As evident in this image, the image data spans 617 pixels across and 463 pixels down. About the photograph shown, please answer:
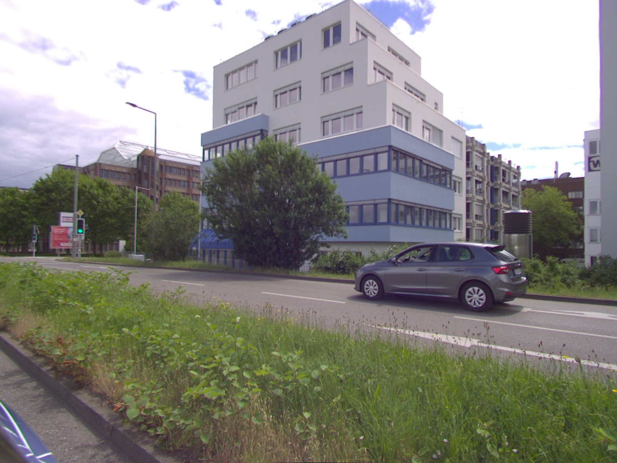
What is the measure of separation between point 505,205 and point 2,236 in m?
89.1

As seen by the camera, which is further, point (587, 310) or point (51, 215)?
point (51, 215)

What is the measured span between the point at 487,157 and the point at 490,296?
62.1m

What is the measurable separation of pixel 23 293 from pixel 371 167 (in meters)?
29.1

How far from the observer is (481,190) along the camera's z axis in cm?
5723

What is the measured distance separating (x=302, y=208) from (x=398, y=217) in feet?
43.9

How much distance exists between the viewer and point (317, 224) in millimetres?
16826

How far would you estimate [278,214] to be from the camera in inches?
687

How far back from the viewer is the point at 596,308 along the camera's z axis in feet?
26.4

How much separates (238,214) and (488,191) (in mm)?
55649

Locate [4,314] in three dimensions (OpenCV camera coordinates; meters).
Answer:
(-4.51, 1.20, 5.84)

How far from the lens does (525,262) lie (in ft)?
24.2

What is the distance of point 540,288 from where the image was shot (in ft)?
23.2

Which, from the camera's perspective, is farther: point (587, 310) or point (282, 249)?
point (282, 249)

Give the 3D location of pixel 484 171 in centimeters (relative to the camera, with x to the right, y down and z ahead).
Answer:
(2646, -870, 5721)

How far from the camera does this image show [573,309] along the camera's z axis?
26.3 ft

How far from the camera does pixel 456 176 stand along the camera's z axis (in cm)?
3788

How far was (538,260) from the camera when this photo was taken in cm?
724

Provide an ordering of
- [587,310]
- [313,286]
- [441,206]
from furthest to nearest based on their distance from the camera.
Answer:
[441,206] > [313,286] > [587,310]

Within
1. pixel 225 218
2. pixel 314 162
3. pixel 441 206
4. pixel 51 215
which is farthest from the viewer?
pixel 51 215

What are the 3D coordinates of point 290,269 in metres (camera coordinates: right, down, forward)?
(-0.82, 1.69, 17.69)

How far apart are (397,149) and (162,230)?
17336mm

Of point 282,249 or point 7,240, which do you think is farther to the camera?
point 7,240
